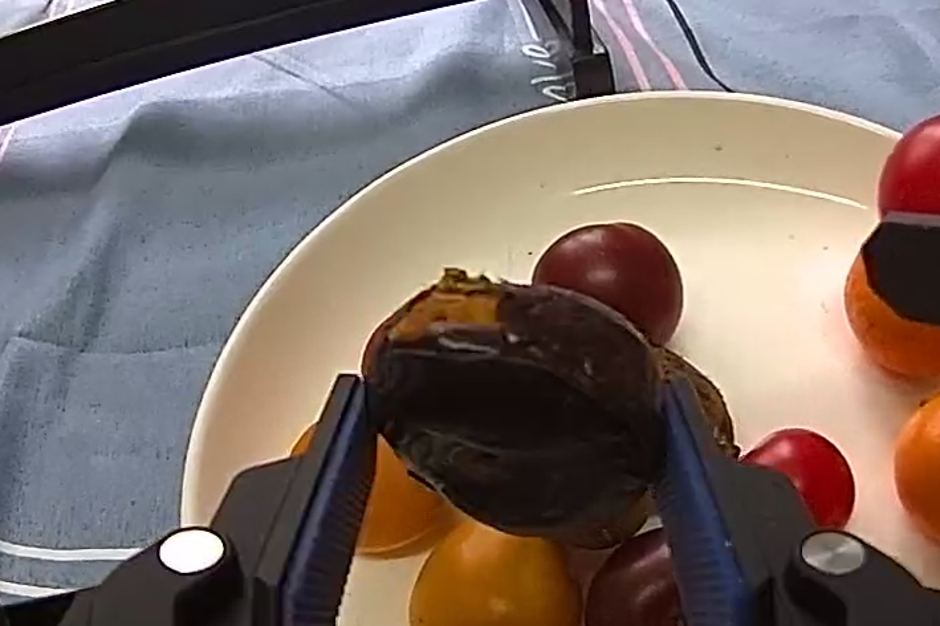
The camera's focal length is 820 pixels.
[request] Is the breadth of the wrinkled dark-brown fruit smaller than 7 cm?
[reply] Yes
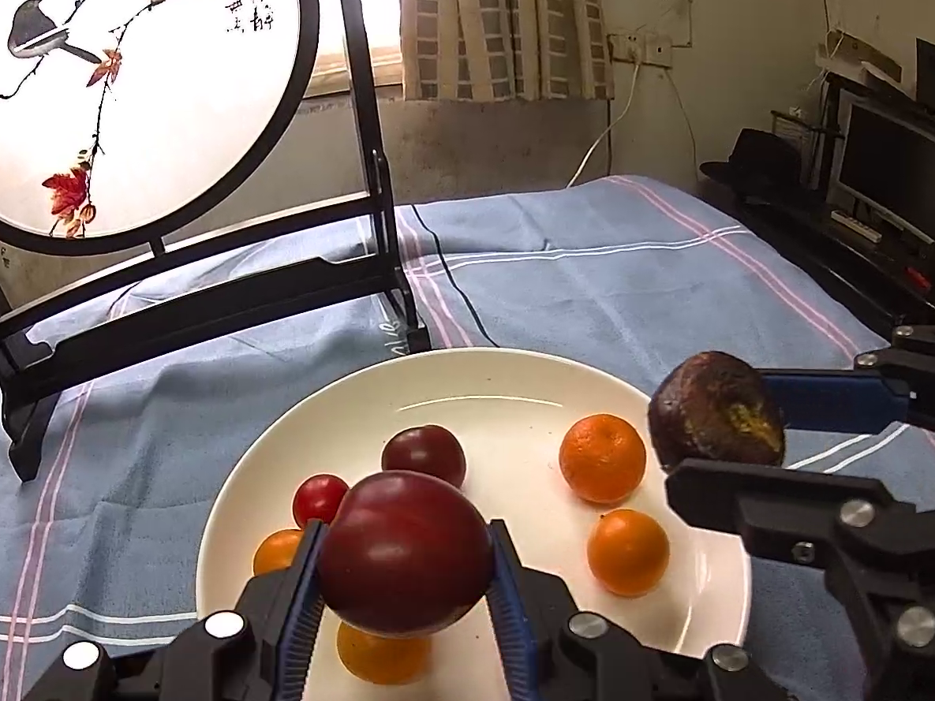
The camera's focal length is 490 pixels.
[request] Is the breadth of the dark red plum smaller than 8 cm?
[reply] Yes
